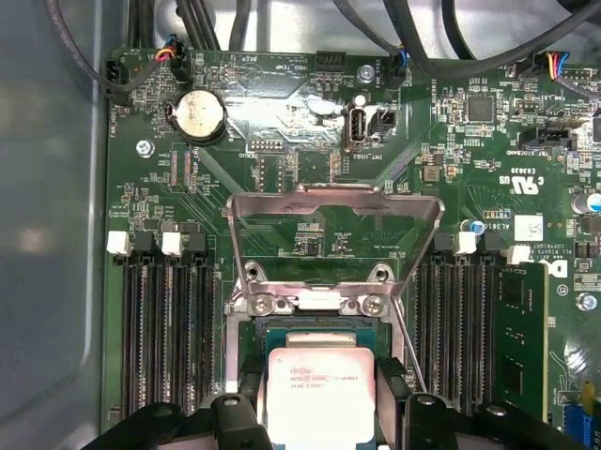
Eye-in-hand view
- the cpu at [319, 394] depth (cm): 14.4
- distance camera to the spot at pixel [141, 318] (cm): 15.5
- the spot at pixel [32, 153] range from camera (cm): 11.5
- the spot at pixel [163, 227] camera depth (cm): 15.8
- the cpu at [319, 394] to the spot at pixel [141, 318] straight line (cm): 8.0
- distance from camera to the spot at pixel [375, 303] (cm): 16.0
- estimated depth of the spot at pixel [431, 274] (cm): 16.0
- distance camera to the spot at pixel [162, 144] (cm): 15.9
